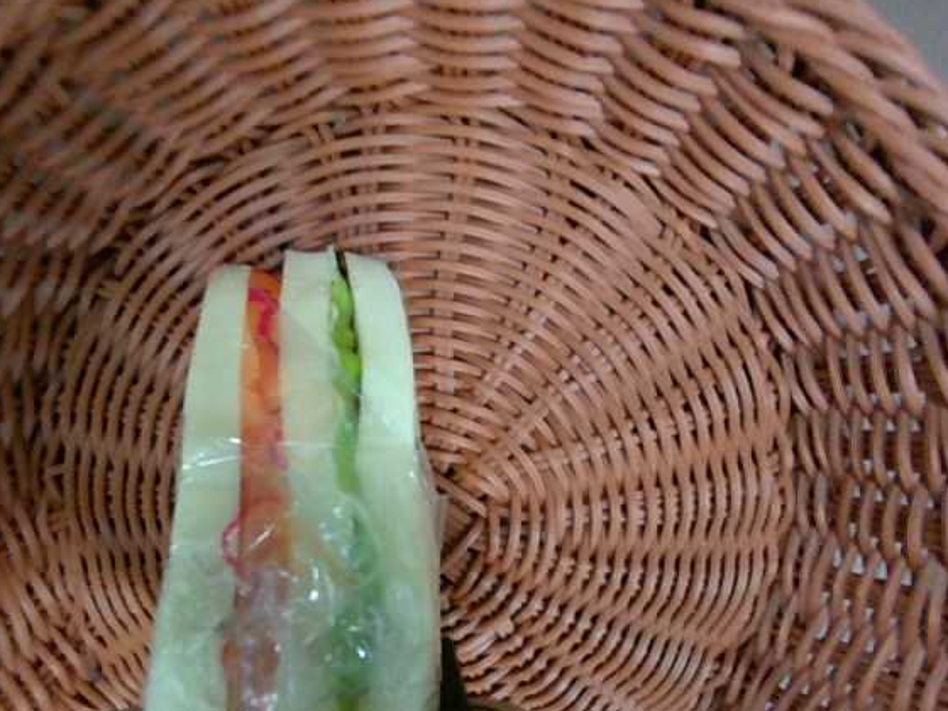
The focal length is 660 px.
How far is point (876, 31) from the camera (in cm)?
12.9
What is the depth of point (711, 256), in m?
0.18
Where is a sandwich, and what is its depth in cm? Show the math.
Pixel: (295, 679)
Edge pixels: (173, 526), (432, 526)
Apparent size = 432 - 173 = 259 px
Physical size ~ 4.8 cm
Depth = focal length * physical size / apparent size = 660 * 4.8 / 259 = 12.2 cm
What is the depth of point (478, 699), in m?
0.12
